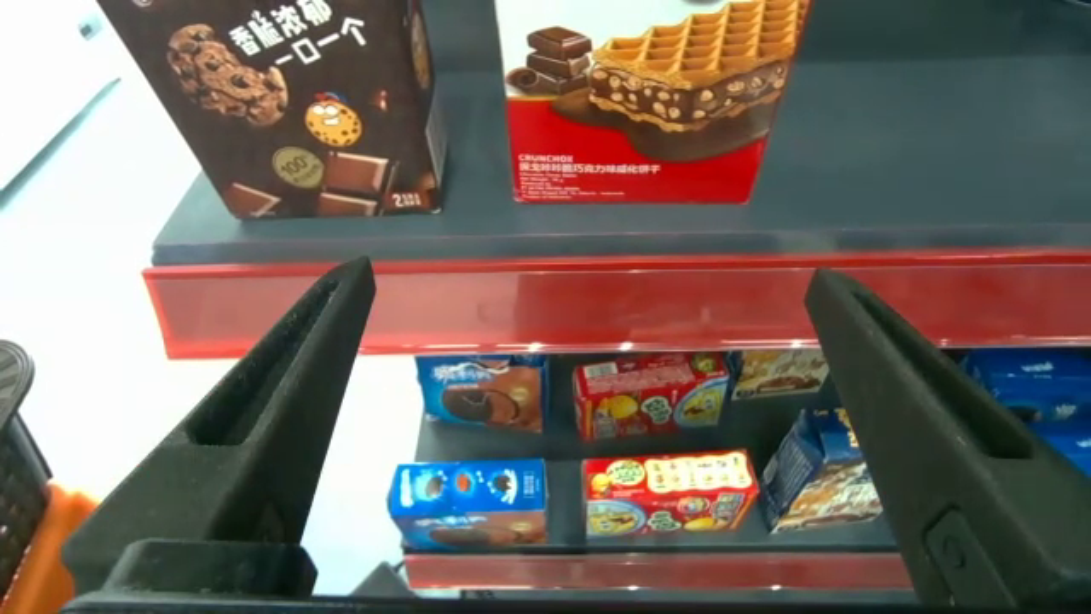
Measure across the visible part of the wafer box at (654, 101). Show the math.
True size: about 8.9 cm
Edge pixels: (508, 101), (779, 101)
Size in pixels = 779 - 508 = 271 px
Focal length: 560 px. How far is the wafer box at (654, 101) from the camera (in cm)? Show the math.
Depth = focal length * true size / size in pixels = 560 * 8.9 / 271 = 18.4 cm
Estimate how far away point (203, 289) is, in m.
0.21
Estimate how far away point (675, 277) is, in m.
0.20
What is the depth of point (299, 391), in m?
0.09
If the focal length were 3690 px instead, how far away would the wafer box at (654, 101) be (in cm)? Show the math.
Depth = focal length * true size / size in pixels = 3690 * 8.9 / 271 = 121.2 cm
